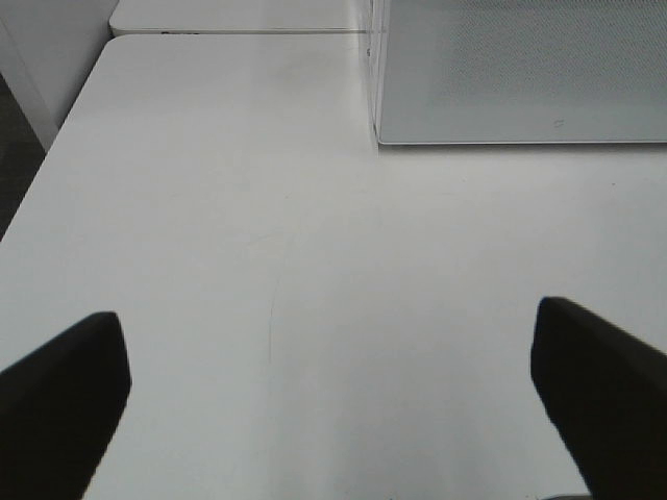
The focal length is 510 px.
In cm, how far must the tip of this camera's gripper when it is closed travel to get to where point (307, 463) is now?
24.1

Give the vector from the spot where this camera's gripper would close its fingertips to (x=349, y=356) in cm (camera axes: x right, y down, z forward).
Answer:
(1.3, 6.3, 25.7)

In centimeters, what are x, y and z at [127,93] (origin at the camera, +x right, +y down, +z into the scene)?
(-23.9, -15.7, 60.7)

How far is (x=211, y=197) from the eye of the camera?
491 millimetres

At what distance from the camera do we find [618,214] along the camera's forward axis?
463 millimetres

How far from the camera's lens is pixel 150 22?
2.330 ft

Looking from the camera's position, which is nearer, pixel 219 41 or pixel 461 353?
pixel 461 353

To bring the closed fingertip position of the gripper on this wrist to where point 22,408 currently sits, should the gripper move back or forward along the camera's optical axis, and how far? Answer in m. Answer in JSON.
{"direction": "back", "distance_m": 0.037}

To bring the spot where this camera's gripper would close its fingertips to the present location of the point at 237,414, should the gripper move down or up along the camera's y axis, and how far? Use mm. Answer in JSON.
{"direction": "down", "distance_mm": 95}

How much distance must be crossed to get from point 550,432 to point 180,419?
0.25 meters

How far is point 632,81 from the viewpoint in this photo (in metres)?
0.46

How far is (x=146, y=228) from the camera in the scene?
46.5cm

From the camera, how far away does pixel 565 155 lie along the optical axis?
51.5cm

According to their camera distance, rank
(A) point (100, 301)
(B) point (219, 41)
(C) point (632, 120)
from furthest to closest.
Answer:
(B) point (219, 41), (C) point (632, 120), (A) point (100, 301)

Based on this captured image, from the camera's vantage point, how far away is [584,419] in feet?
0.34

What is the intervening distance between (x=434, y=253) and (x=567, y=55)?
0.20 meters

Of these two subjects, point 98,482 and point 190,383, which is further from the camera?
point 190,383

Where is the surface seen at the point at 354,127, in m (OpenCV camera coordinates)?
(0.025, -0.108, 0.555)

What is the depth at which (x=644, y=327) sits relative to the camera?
1.274ft

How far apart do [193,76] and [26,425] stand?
59.5 cm

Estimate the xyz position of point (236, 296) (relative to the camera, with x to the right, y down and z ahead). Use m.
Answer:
(-0.077, 0.056, 0.415)

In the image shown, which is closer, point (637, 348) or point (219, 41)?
point (637, 348)

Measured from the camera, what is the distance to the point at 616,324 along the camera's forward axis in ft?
1.28

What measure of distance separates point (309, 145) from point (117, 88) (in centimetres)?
25.5

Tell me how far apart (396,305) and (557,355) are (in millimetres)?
297

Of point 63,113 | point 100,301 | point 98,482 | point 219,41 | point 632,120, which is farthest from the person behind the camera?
point 219,41

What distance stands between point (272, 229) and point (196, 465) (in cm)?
20.2
